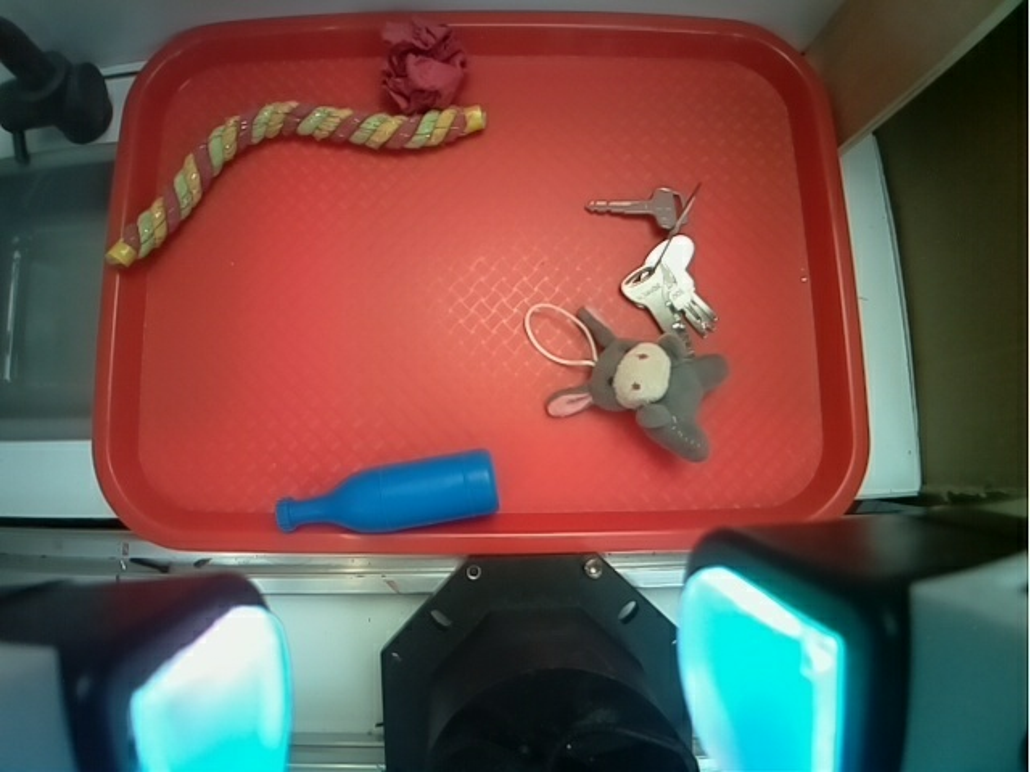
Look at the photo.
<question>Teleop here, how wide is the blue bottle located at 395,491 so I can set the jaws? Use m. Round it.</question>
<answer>approx. 0.03 meters</answer>
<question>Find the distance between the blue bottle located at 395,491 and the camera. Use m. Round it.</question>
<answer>approx. 0.25 meters</answer>
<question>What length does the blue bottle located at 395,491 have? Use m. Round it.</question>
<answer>approx. 0.11 meters</answer>
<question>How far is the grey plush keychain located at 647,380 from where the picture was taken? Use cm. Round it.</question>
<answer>approx. 26 centimeters</answer>
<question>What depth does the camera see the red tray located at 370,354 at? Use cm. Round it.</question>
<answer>approx. 28 centimeters</answer>
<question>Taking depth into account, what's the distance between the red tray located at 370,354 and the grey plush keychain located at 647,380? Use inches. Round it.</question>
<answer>approx. 6 inches</answer>
